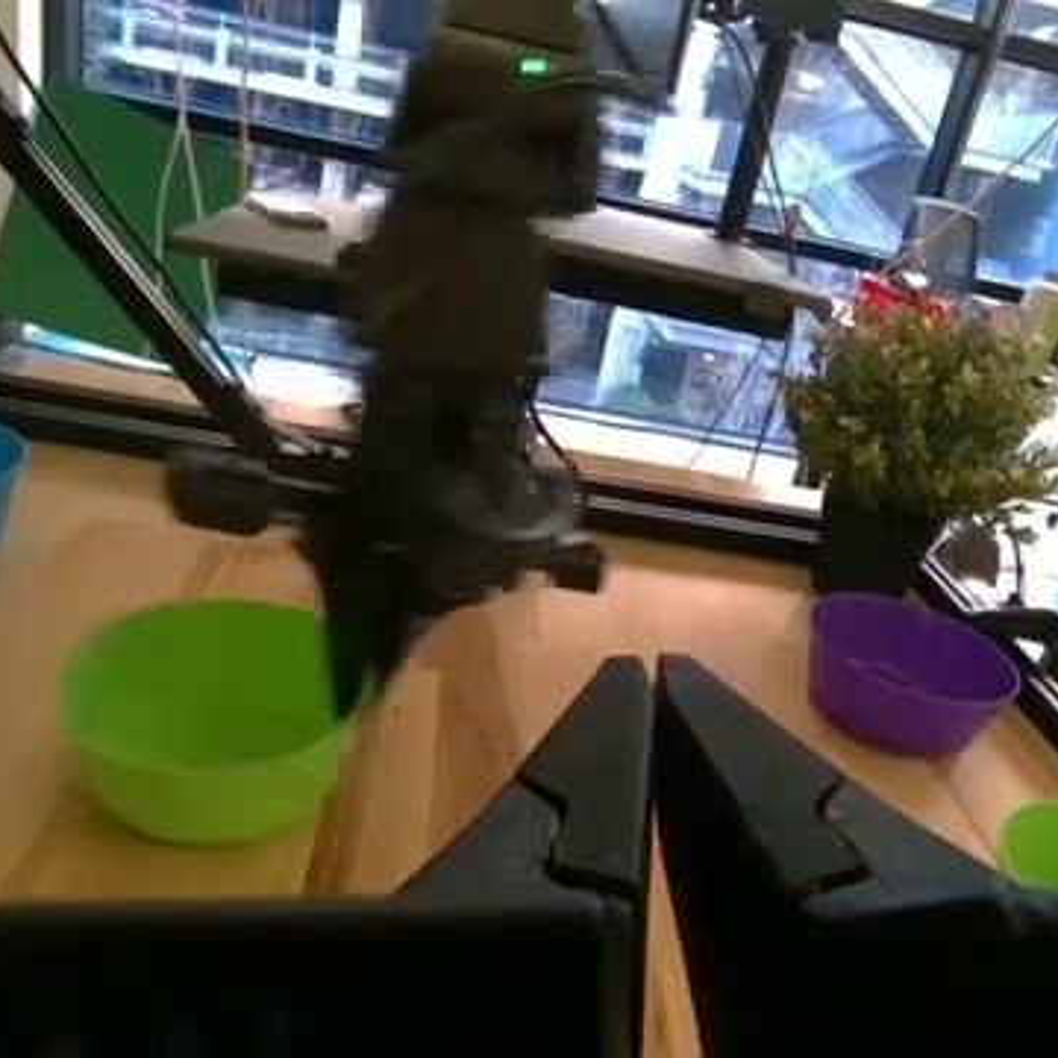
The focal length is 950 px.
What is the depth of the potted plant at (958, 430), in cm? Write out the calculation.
Real span: about 15.0 cm
Endpoints: (807, 458), (1047, 415)
Apparent span = sqrt((1047 - 807)^2 + (458 - 415)^2) = 244 px
Distance from the camera = focal length * real span / apparent span = 950 * 15.0 / 244 = 58.4 cm
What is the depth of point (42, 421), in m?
0.651
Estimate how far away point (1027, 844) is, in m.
0.409
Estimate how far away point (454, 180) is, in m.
0.288
